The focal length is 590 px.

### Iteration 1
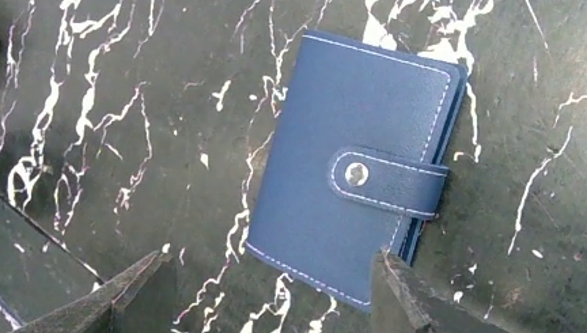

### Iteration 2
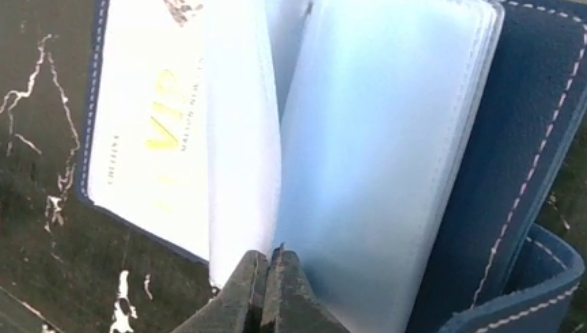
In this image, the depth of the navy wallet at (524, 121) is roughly 113 millimetres.
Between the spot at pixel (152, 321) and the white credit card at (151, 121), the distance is 79 millimetres.
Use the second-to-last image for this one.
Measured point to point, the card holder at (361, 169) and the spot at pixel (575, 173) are 81 millimetres apart.
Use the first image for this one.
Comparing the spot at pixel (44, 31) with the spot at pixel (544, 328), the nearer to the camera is the spot at pixel (544, 328).
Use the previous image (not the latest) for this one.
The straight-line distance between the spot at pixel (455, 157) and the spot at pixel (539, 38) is 55 millimetres.
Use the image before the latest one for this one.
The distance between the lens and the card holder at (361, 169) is 238 millimetres.
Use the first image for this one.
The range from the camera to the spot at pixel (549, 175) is 224 millimetres.
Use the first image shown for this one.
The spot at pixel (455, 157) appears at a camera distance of 244 millimetres.
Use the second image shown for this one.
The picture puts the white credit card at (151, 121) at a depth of 184 millimetres.
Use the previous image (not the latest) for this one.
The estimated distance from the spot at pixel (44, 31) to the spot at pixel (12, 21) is 34 millimetres.
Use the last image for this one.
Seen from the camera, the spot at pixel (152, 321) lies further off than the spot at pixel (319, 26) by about 84 millimetres.
